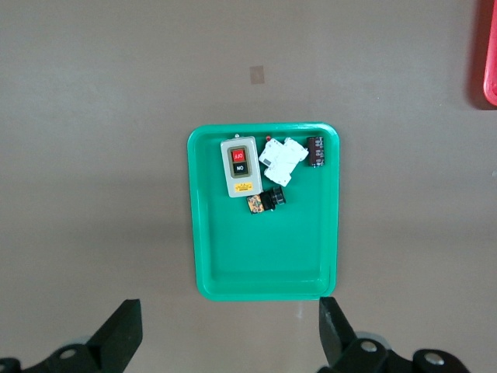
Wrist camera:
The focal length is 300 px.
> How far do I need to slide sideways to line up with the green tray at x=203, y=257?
left by 0.079m
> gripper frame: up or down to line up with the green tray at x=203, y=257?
down
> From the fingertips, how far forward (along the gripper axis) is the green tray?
about 0.396m
